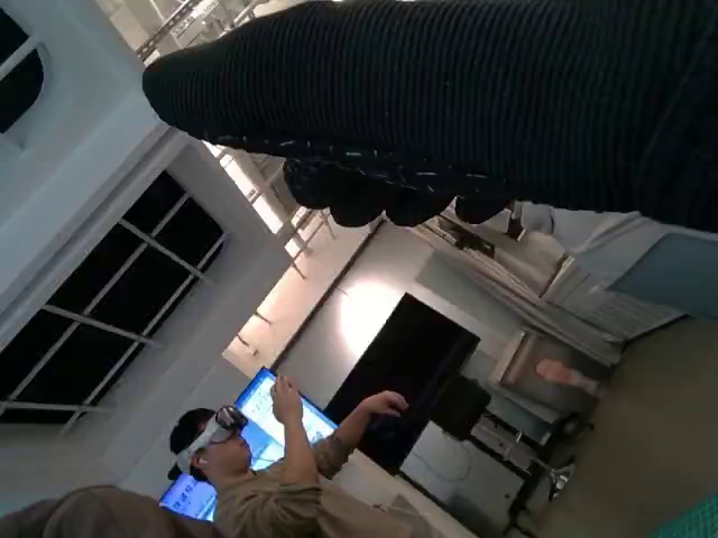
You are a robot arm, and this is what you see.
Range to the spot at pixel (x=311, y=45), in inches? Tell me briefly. The depth is 2.7 inches.
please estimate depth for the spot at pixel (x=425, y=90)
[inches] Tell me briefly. 2.5 inches.
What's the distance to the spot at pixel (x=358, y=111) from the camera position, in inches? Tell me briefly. I'd estimate 2.7 inches.
